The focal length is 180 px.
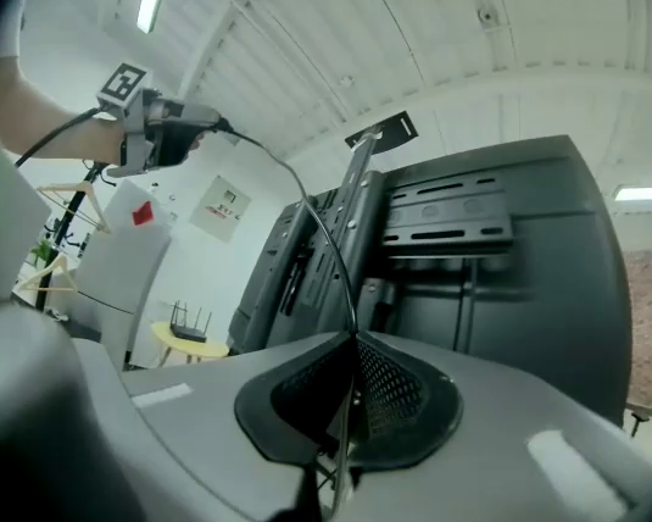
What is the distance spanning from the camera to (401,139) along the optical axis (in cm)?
50.9

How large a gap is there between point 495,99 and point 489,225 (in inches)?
65.11

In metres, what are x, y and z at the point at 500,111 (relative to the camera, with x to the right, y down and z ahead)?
(1.332, -1.164, 0.771)

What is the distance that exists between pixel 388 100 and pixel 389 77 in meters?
0.203

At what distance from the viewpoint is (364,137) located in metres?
0.476

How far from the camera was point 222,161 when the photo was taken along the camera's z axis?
68.41 inches

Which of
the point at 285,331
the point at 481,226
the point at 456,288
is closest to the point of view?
the point at 481,226

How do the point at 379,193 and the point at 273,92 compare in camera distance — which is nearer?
the point at 379,193

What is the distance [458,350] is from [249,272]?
7.009 ft

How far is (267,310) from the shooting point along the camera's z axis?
39.6cm

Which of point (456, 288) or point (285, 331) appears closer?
point (456, 288)

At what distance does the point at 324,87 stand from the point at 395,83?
0.609 m

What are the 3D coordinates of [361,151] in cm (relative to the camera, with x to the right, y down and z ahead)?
(9.4, -30.9, 46.0)

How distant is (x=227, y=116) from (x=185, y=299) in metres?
2.097

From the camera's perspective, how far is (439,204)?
0.790ft

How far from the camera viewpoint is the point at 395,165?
1.778 m

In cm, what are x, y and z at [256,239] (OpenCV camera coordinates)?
(-81.6, -24.0, 211.0)

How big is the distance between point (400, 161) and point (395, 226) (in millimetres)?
1873

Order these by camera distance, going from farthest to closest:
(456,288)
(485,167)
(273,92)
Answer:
(273,92)
(485,167)
(456,288)

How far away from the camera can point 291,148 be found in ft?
6.671

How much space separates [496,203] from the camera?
173 mm

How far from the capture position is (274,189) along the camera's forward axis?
2.229 meters

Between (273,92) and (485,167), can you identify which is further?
(273,92)
